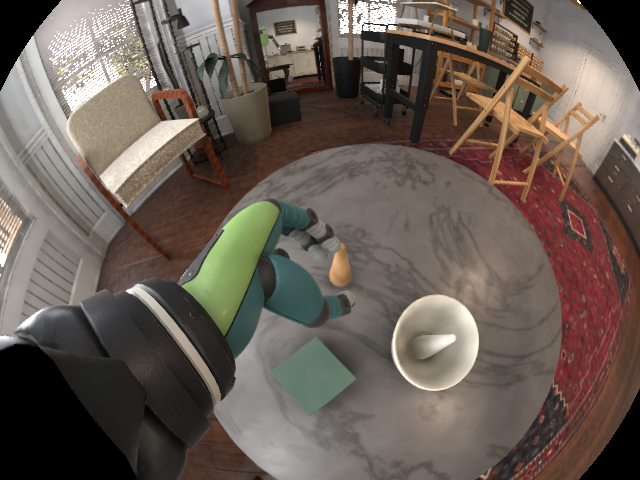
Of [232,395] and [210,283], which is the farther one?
[232,395]

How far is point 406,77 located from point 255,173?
245.2cm

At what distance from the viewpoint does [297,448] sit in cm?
17.2

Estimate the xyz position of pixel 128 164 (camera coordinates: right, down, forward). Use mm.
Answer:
(-787, -310, 582)

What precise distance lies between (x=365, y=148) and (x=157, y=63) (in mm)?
1548

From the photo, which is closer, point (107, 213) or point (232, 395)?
point (232, 395)

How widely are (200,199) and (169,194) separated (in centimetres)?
33.8

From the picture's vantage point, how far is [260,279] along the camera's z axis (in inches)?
3.66

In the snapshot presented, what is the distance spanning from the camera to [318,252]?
20.6cm

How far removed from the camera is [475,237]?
320 millimetres

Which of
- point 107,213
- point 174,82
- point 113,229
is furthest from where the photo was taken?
point 113,229

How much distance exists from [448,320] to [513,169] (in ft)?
5.749

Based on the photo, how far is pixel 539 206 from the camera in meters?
0.902

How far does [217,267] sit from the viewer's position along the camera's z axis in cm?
8.0

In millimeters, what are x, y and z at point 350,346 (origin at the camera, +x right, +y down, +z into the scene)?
(39, 137, 248)

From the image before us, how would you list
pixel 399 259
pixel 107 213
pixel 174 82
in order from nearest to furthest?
1. pixel 399 259
2. pixel 174 82
3. pixel 107 213

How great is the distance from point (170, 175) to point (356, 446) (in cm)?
180.3

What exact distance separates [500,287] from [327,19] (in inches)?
102.49

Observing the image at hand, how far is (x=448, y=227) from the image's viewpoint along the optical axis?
33.7cm

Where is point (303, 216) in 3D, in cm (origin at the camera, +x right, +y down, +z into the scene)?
(-1.3, -1.8, 16.5)

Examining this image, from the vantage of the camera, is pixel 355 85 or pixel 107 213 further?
pixel 355 85

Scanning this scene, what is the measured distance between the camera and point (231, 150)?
1.368 meters

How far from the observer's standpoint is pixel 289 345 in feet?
0.831
